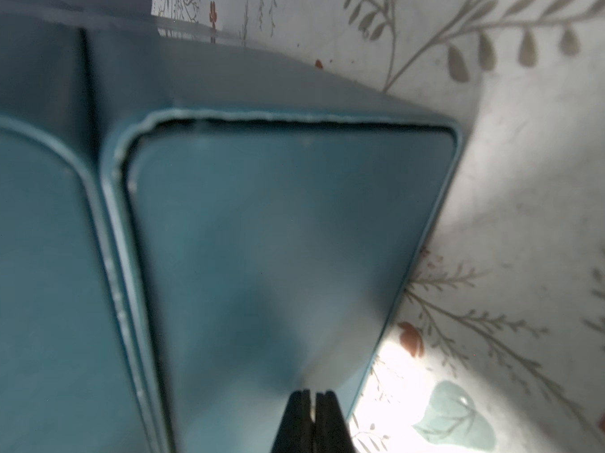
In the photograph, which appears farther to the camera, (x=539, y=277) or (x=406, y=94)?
(x=406, y=94)

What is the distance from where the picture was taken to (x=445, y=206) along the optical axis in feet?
0.27

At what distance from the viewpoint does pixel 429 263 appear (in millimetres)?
90

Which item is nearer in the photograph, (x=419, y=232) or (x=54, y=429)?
(x=54, y=429)

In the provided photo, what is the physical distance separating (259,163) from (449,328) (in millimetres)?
76

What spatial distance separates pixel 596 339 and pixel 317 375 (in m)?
0.07

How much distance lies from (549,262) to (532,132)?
26 millimetres

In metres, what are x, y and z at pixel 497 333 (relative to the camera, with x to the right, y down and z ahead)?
(0.051, 0.026, 0.075)

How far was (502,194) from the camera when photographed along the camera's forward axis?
0.07 meters

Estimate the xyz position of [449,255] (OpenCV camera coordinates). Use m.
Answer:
(0.042, 0.008, 0.084)

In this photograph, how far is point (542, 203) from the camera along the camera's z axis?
6.3 centimetres

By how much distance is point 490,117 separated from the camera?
0.228 feet

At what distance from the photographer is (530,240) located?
2.57 inches

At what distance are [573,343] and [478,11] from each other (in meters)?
0.07

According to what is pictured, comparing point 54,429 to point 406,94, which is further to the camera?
point 406,94

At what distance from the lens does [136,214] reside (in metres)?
0.04

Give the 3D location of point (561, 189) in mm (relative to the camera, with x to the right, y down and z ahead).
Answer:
(53, -7, 59)

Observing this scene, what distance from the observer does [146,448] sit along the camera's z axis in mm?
66

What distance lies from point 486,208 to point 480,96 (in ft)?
0.08

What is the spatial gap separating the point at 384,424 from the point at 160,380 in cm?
10.0

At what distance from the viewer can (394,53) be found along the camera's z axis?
9.1 centimetres
